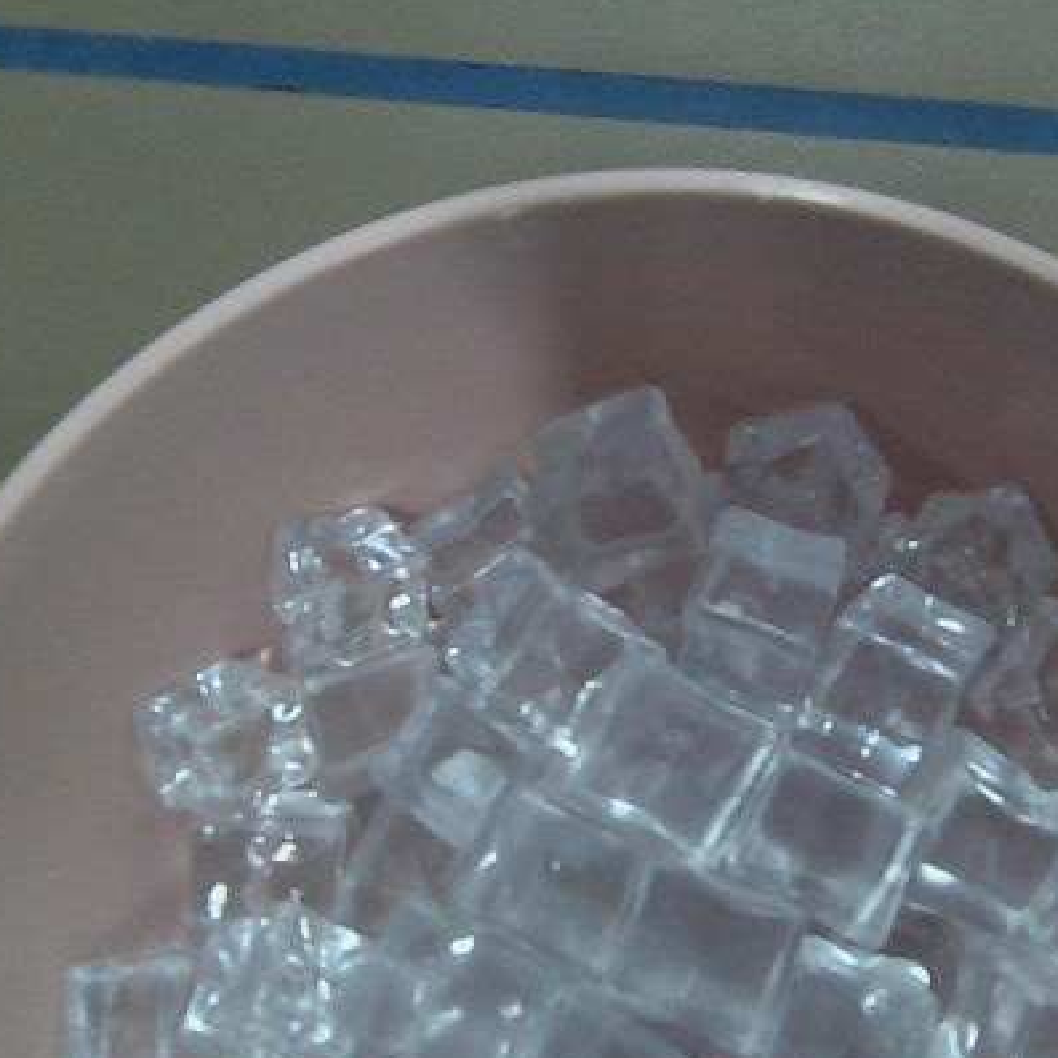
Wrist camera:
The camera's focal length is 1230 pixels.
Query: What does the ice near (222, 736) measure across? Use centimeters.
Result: The ice near (222, 736) is roughly 2.4 cm across.
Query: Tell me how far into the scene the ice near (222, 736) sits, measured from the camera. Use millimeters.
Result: Relative to the camera, the ice near (222, 736) sits at a depth of 192 mm.
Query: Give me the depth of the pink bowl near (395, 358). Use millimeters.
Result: Seen from the camera, the pink bowl near (395, 358) lies at a depth of 173 mm.
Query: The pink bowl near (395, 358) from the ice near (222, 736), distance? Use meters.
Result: The Euclidean distance from the pink bowl near (395, 358) to the ice near (222, 736) measures 0.066 m.
